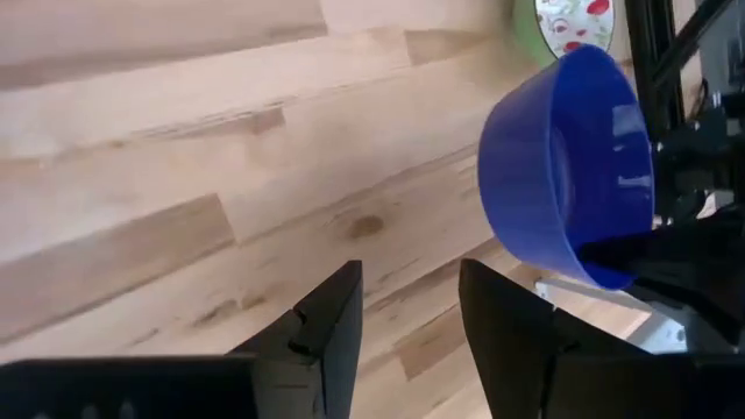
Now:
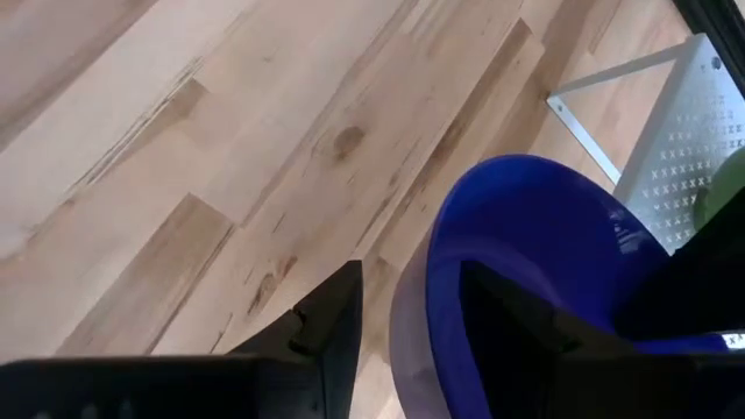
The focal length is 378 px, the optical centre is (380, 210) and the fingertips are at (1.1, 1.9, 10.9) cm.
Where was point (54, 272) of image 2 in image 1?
[56, 194]
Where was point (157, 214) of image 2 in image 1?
[178, 195]
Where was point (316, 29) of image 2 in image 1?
[393, 127]
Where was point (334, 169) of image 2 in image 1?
[341, 242]
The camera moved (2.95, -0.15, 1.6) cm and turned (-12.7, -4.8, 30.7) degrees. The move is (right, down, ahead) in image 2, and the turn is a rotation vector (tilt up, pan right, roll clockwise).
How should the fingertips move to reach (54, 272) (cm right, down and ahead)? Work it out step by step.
Same point in image 1: (56, 194)
Lens distortion: small
Corrected for the turn = (56, 194) rotated by (12.7, 4.8, -30.7) degrees = (123, 266)
Shift in x = 123 - 54 = 69 px
Pixels from centre = 123 - 380 = -257 px
Depth = (focal length · move right - pixels from centre · move ahead) / shift = (378 · 2.95 - (-257) · 1.6) / 69 = (1115.1 - (-411.2)) / 69 = 1526.3 / 69 = 22.1 cm
Right of the camera ≈ -19.3 cm
Down from the camera ≈ 3.7 cm
Offset = (right, down, depth) - fingertips = (-19.3, 3.7, 22.1) - (1.1, 1.9, 10.9) = (-20.4, 1.8, 11.2) cm
Between the fingers? no
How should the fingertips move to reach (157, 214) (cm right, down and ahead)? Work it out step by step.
Same point in image 1: (178, 195)
Lens distortion: small
Corrected for the turn = (178, 195) rotated by (12.7, 4.8, -30.7) degrees = (214, 210)
Shift in x = 214 - 157 = 57 px
Pixels from centre = 214 - 380 = -166 px
Depth = (focal length · move right - pixels from centre · move ahead) / shift = (378 · 2.95 - (-166) · 1.6) / 57 = (1115.1 - (-265.6)) / 57 = 1380.7 / 57 = 24.2 cm
Right of the camera = (x - centre x) · depth / focal length = (157 - 380) · 24.2 / 378 = -14.3 cm
Down from the camera = (y - centre y) · depth / focal length = (214 - 210) · 24.2 / 378 = 0.3 cm
Offset = (right, down, depth) - fingertips = (-14.3, 0.3, 24.2) - (1.1, 1.9, 10.9) = (-15.4, -1.6, 13.3) cm
Between the fingers? no
